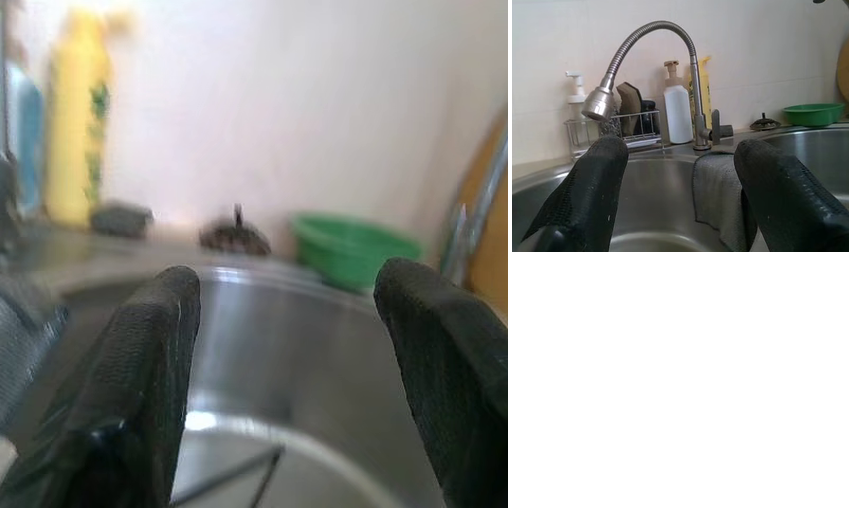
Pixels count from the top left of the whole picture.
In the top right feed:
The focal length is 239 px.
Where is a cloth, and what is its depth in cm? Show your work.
Pixel: (717, 198)
Opposite edges: (712, 151), (724, 243)
Size in pixels = sqrt((724 - 712)^2 + (243 - 151)^2) = 93 px
True size ≈ 15.6 cm
Distance = focal length * true size / size in pixels = 239 * 15.6 / 93 = 40.1 cm
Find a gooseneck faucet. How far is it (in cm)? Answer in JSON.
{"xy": [651, 26], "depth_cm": 42.1}
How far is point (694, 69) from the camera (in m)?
0.505
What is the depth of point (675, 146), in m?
0.519
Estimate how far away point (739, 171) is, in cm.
10.1
